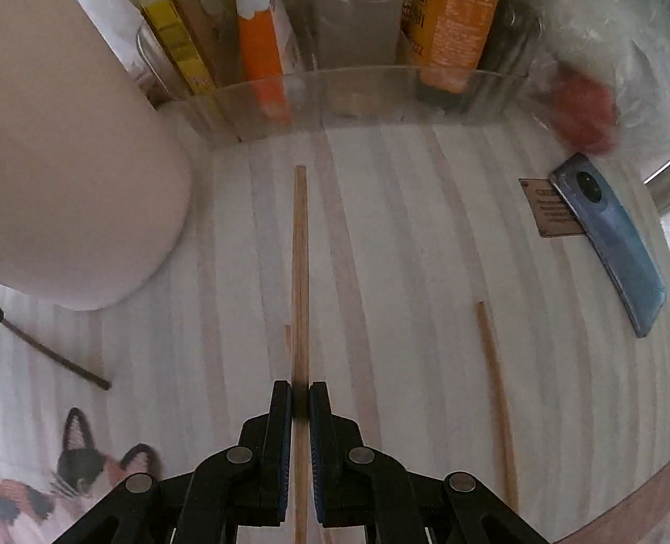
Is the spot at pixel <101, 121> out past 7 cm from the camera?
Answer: yes
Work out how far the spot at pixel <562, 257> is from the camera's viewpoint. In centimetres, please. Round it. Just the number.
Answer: 20
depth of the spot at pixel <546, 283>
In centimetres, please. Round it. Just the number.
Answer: 20
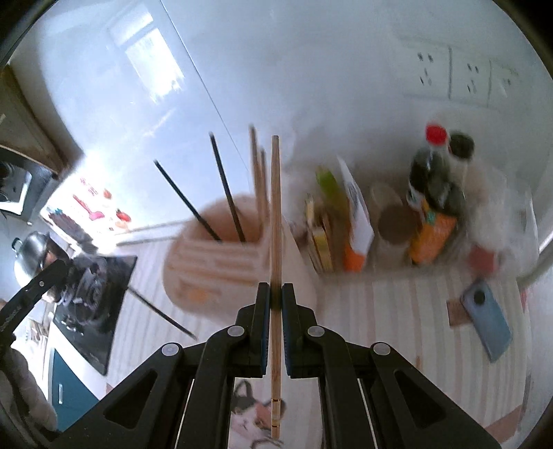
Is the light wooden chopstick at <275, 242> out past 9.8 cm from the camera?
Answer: yes
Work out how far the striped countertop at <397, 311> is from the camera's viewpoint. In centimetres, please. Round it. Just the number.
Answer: 30
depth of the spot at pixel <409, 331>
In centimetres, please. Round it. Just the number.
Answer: 27
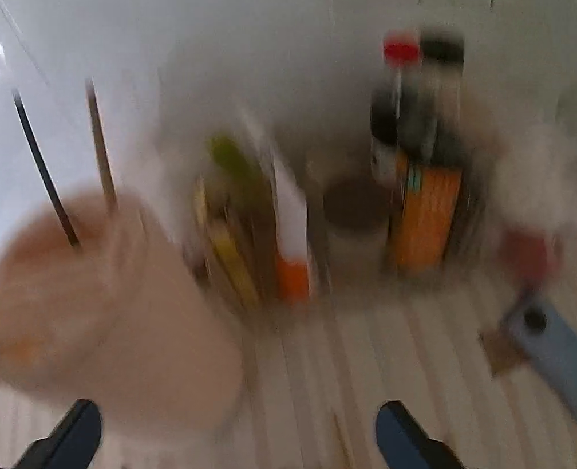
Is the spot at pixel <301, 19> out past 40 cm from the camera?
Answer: no
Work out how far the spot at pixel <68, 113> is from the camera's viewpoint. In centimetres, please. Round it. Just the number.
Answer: 30
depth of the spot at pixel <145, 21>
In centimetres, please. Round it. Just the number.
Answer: 26
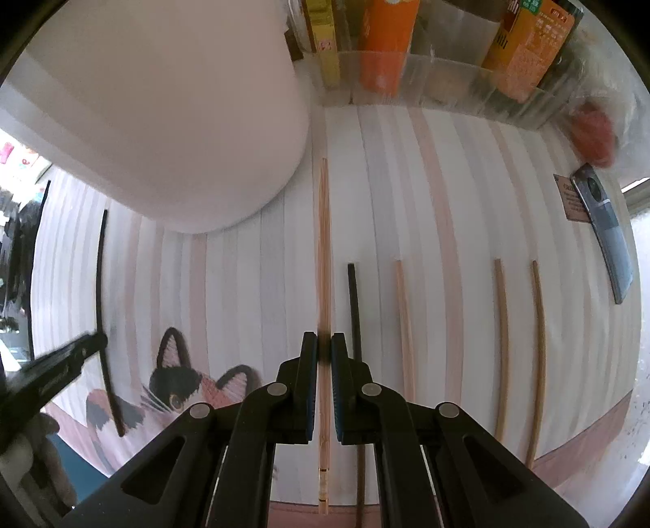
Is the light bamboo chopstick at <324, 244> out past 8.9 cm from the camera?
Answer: yes
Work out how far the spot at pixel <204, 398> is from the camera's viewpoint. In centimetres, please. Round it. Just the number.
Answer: 17
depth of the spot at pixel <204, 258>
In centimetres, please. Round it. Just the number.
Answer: 18
